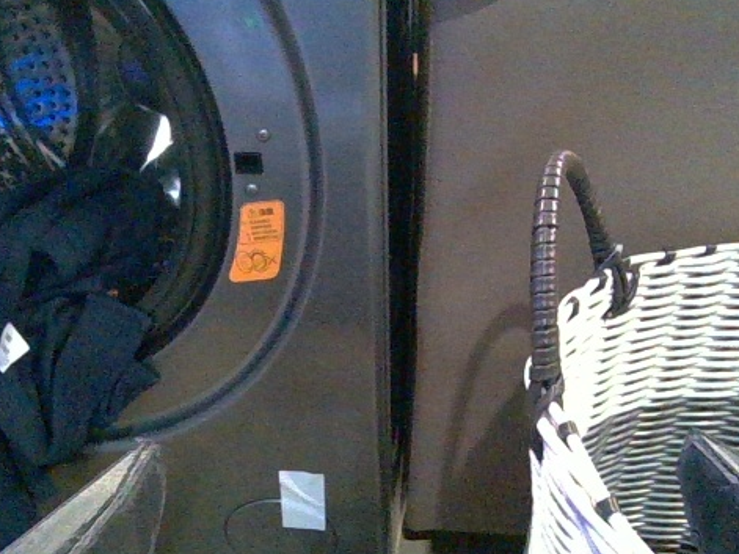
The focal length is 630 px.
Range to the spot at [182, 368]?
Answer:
51.3 centimetres
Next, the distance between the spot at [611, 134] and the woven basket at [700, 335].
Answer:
15.3 centimetres
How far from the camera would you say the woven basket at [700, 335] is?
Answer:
43.3 centimetres
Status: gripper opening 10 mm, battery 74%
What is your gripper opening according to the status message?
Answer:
The status message gives a gripper opening of 10 mm.
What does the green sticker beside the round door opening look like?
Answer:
The sticker beside the opening is actually orange, not green, with dark print on it.
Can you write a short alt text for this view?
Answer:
Dark fabric hangs out of the open drum of a grey front-loading laundry machine, with a white woven basket to the right.
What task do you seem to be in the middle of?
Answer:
It looks like laundry is being moved between the machine and the basket, though one photo doesn't show which way.
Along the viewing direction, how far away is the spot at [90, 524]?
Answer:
7.5 centimetres
